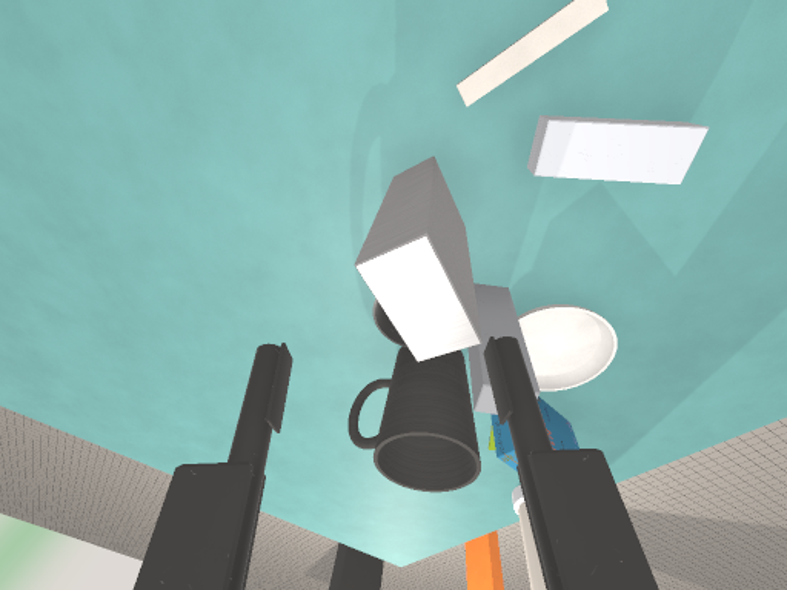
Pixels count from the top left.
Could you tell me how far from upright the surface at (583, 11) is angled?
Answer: 90 degrees
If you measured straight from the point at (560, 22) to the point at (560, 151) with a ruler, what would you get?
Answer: 0.069 m
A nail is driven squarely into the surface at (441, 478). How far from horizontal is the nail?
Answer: 3 degrees
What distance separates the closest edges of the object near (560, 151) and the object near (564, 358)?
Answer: 0.109 m
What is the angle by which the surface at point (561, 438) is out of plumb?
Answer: 0 degrees
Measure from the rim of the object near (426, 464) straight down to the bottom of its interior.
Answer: 0.115 m
